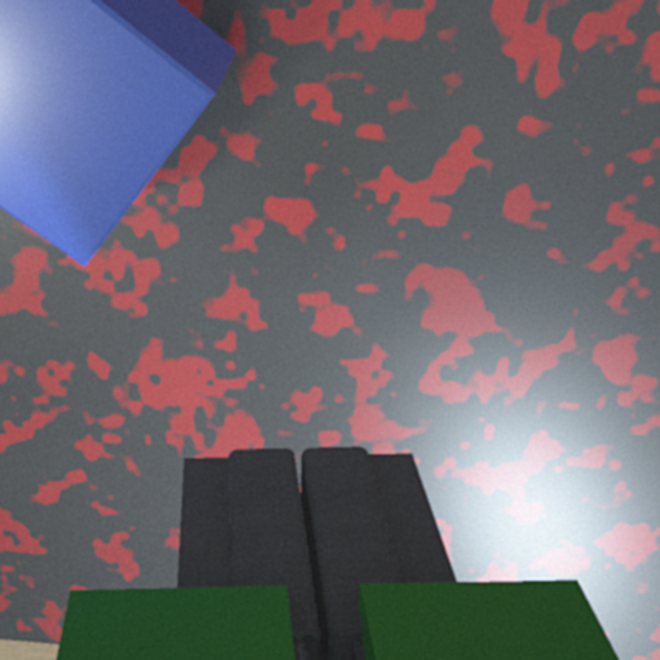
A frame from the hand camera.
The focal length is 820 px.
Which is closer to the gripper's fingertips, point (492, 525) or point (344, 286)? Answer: point (344, 286)
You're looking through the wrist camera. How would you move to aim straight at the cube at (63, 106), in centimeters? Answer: 3.3 cm to the left and 5.0 cm up
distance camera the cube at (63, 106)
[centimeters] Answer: about 11.6 cm
